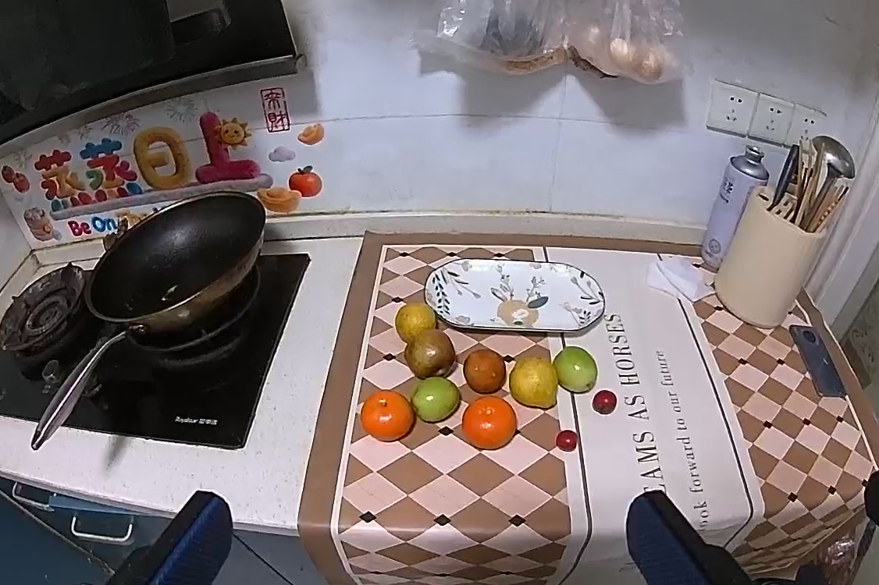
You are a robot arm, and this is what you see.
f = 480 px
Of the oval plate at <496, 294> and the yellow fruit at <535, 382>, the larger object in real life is the oval plate.
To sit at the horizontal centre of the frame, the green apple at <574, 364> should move left.
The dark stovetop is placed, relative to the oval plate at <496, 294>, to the left in this shot.
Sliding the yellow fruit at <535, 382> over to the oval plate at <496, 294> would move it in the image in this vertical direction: up.
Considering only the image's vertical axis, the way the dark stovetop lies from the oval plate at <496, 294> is down.
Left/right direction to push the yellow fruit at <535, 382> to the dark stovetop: left.
